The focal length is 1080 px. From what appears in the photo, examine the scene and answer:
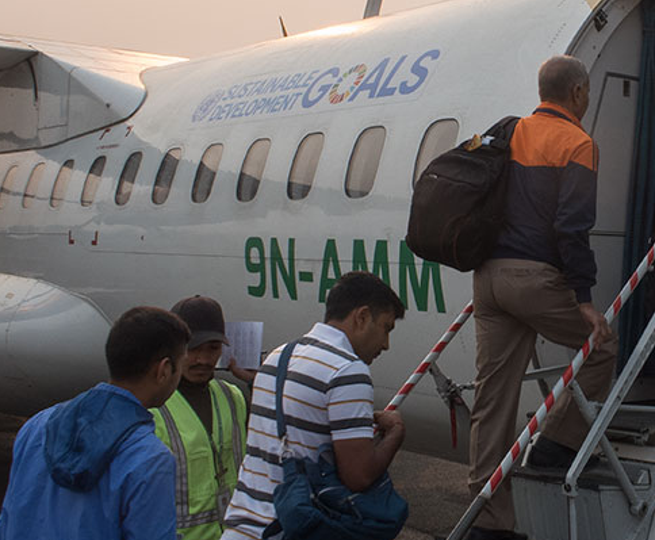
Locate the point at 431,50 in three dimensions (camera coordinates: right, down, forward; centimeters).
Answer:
(59, -126, 632)

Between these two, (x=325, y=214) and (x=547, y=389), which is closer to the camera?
(x=547, y=389)

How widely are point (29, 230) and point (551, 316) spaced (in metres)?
6.00

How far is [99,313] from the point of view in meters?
8.40

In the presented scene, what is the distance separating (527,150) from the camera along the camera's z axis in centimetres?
459

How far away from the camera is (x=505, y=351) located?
4.67 meters

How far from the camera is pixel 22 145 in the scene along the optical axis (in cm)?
993

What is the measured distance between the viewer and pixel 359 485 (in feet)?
11.5

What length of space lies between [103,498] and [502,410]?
2271 mm

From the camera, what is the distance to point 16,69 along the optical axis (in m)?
10.1

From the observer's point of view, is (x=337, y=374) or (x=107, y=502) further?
(x=337, y=374)

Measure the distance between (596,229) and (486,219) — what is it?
1.04 m

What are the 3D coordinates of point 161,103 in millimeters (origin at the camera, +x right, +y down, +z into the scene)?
(-1337, -1343, 8686)

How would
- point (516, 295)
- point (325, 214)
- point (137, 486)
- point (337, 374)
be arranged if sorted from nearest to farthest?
point (137, 486) → point (337, 374) → point (516, 295) → point (325, 214)

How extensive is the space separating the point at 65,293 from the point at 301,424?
5.52m

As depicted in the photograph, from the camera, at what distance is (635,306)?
5420mm

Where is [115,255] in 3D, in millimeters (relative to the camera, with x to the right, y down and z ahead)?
(-1628, -116, 8229)

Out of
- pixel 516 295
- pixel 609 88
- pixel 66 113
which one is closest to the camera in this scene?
pixel 516 295

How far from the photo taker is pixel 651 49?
550 centimetres

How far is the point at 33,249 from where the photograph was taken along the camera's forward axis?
9233 mm

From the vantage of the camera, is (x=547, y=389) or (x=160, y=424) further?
(x=547, y=389)

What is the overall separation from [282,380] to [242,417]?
70 centimetres

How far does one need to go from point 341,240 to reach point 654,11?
2.03 meters
